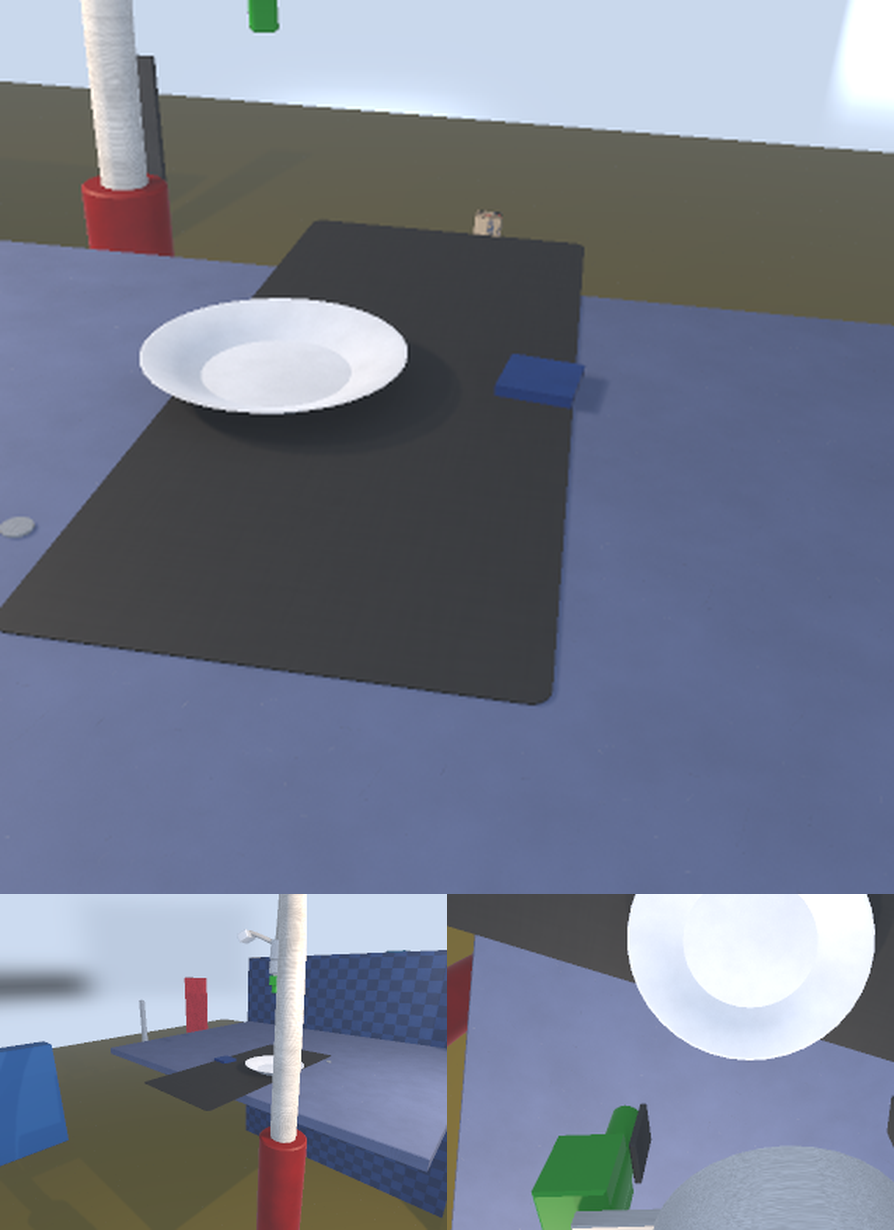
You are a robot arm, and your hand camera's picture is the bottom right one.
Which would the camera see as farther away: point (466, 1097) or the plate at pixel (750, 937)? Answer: point (466, 1097)
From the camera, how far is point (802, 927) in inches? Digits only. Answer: 15.3
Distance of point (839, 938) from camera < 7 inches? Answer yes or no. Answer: No
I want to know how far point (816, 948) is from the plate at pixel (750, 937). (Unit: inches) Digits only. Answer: 2.2
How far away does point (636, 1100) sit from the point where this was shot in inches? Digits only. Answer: 19.6
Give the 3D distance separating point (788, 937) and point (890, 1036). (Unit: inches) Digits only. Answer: 5.2
